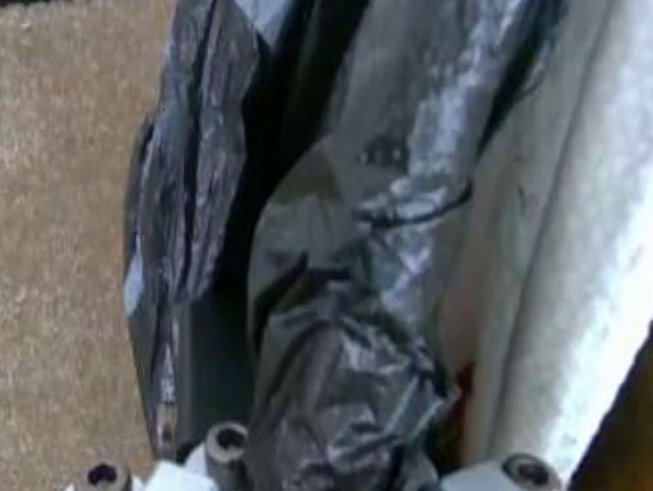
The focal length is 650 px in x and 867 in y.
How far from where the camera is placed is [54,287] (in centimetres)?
34.4

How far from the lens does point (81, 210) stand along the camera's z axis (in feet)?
1.177

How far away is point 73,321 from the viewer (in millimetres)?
344

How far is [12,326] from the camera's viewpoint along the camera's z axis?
33.0 cm

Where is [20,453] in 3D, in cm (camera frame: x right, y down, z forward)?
(-16.3, 8.3, 31.8)

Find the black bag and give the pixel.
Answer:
(341, 339)

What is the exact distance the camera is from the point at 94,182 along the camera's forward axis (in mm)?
365

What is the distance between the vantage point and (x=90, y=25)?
15.10 inches

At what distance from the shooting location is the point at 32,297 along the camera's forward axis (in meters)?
0.338

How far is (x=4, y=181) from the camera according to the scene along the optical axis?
345mm
